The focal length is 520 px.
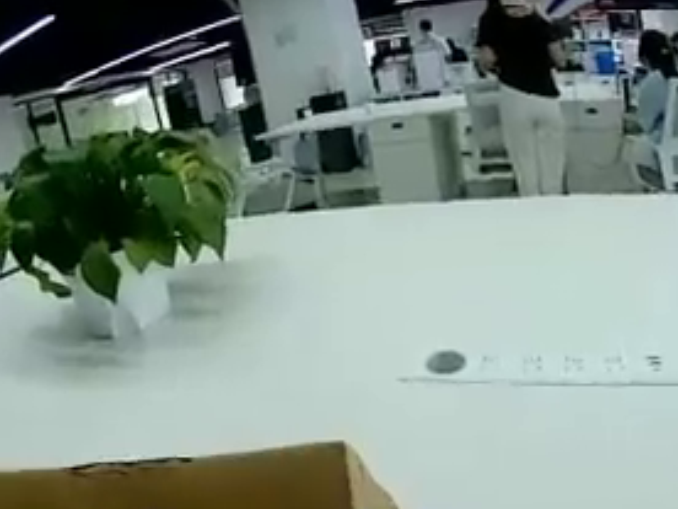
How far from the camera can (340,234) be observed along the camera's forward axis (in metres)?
0.948

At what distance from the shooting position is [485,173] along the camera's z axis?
2943mm

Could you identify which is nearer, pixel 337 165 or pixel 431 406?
pixel 431 406

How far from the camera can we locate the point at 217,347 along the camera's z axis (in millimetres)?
610

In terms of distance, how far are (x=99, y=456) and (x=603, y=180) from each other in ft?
9.311

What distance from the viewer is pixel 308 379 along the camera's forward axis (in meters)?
0.510

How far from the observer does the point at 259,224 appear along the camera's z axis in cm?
111.8

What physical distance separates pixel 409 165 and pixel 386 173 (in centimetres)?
15.5

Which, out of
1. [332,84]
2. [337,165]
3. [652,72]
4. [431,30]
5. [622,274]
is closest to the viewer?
[622,274]

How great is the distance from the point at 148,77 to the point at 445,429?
5.970 metres

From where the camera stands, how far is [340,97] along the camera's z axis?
5201 millimetres

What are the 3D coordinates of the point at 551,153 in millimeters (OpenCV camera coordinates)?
(1122, -534, 2525)

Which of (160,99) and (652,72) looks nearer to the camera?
(652,72)

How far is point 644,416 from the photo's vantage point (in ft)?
1.177

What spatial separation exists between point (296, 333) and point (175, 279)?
35.9 centimetres

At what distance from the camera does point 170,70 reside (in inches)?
218.38

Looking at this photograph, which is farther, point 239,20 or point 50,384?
point 239,20

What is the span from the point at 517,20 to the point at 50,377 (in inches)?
97.87

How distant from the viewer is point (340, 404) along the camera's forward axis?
18.15 inches

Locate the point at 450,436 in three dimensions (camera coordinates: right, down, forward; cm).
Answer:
(9.4, 14.4, 39.4)

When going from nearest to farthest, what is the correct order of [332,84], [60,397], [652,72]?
[60,397], [652,72], [332,84]

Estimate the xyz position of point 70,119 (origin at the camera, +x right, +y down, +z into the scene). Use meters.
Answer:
(-3.006, -1.615, 5.211)

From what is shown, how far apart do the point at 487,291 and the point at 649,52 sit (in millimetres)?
2297
